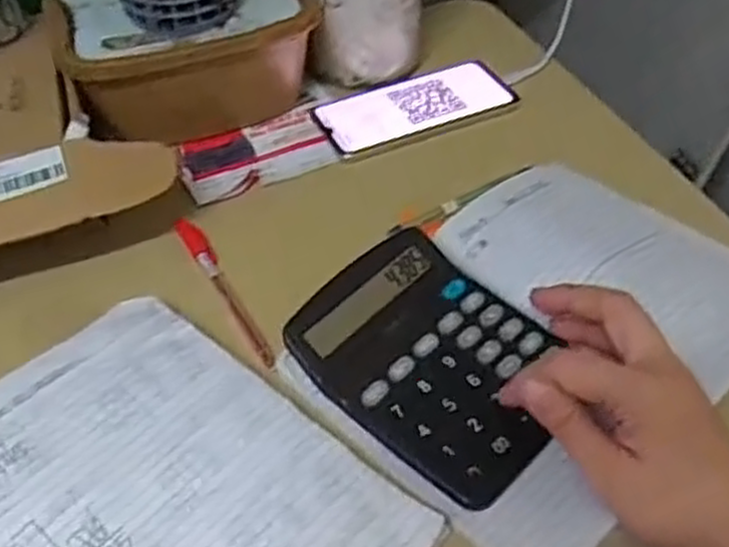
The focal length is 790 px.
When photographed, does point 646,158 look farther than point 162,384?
Yes

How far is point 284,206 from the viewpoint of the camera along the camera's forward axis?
1.893ft

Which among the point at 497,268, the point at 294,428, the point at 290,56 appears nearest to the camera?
the point at 294,428

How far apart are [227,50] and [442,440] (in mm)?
331

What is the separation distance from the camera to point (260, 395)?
0.438m

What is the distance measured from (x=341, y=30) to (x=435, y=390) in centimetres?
33.4

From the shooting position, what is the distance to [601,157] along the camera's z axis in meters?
0.588

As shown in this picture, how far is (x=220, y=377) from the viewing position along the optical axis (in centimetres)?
44.7

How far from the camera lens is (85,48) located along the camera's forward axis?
1.867ft

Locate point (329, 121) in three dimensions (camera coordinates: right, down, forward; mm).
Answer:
(-28, -121, 626)

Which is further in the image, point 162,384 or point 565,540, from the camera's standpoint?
point 162,384

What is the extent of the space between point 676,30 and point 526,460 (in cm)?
80.6

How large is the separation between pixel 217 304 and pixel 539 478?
0.231 metres

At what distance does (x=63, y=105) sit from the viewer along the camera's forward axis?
1.749 ft

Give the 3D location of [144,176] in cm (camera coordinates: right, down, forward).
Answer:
(-14.0, -6.2, 50.5)

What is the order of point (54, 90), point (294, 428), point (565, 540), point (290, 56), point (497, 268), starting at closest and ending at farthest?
point (565, 540) < point (294, 428) < point (497, 268) < point (54, 90) < point (290, 56)

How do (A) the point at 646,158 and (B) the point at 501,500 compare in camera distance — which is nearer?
(B) the point at 501,500

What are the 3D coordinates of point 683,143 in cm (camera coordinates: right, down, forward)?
(42.4, -17.2, 103.7)

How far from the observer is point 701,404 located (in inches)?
14.52

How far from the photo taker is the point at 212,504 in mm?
394

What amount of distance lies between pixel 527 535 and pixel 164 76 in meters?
0.395

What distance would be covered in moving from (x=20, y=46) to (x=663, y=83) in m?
0.810

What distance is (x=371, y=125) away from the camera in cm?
61.9
